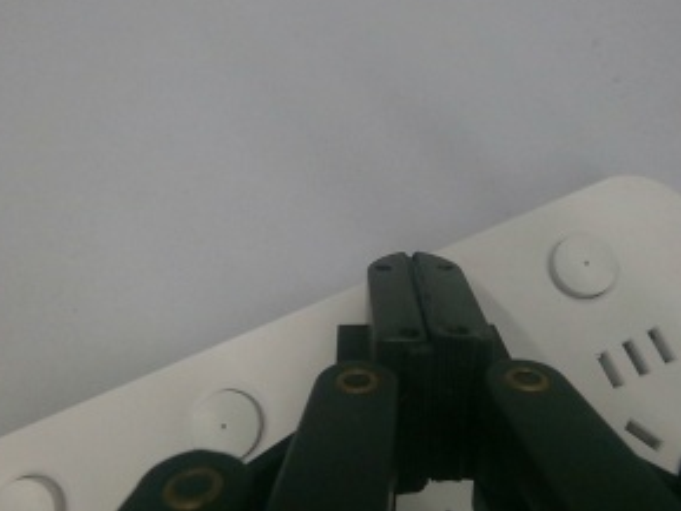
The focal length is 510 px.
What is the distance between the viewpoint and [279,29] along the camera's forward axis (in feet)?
0.555

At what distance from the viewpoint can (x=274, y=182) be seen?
0.154 meters

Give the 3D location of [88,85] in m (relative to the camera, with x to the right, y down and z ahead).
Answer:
(-0.080, -0.054, 0.164)

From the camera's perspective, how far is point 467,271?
0.367 feet

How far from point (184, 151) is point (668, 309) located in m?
0.135

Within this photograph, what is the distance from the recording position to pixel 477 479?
2.92 inches

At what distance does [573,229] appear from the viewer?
115mm

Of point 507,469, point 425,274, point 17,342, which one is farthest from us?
point 17,342

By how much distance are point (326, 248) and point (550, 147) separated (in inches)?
2.97

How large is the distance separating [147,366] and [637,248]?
12.5 cm

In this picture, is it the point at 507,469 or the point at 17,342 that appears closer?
the point at 507,469

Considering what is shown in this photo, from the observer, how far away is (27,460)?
10.3 centimetres

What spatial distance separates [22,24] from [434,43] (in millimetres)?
135

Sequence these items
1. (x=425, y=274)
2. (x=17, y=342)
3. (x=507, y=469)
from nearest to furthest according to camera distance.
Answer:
1. (x=507, y=469)
2. (x=425, y=274)
3. (x=17, y=342)

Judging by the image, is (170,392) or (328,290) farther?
(328,290)

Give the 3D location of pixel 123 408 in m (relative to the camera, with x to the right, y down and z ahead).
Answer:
(-0.044, 0.031, 0.105)

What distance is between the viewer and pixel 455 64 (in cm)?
16.4

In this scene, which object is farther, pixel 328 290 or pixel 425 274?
pixel 328 290

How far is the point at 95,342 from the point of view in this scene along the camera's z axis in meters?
0.141

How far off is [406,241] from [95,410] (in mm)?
89

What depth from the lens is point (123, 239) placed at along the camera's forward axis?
5.88 inches

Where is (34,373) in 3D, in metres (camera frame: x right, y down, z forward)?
(-0.083, 0.032, 0.139)

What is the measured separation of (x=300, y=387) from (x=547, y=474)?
0.061m
